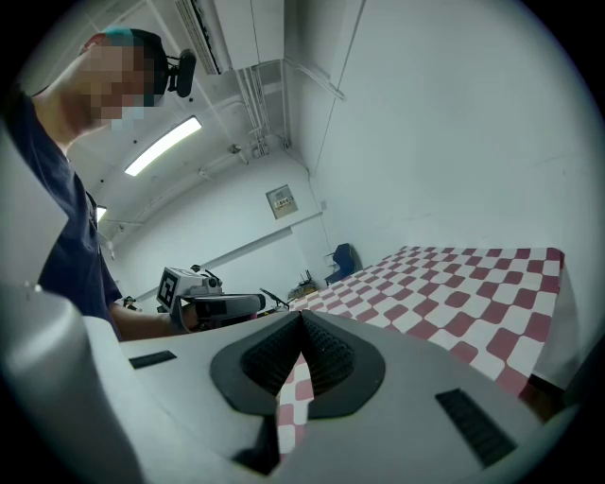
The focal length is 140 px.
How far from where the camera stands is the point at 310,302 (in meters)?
0.862

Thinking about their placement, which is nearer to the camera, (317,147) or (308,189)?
(317,147)

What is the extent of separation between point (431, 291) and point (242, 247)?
2874 mm

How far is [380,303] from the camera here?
0.525m

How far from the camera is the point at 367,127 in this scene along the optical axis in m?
0.800

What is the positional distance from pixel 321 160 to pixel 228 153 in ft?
5.768

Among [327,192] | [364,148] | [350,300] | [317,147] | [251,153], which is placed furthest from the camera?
[251,153]

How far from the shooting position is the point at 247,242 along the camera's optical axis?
2.701m

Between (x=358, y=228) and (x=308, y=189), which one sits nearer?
(x=358, y=228)

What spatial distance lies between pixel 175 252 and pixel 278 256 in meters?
2.419

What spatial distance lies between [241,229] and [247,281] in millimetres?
1067

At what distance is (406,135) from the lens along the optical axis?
0.570m

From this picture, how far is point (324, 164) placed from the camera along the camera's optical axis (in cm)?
183.2

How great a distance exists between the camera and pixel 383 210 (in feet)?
3.645

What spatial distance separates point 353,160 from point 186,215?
131.31 inches

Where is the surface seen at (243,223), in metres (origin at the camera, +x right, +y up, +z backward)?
(-1.170, 0.345, -2.691)

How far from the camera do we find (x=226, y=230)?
2672 millimetres

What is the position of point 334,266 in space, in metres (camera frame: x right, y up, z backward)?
(0.642, -0.510, -2.819)

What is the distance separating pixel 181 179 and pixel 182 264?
182.4 centimetres

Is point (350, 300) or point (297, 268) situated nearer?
point (350, 300)

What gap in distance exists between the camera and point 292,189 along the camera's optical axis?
2.742 metres

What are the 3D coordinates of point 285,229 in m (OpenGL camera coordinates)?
(-0.327, 0.232, -2.794)

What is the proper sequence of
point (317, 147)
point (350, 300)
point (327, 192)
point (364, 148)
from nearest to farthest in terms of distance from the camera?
point (350, 300)
point (364, 148)
point (317, 147)
point (327, 192)
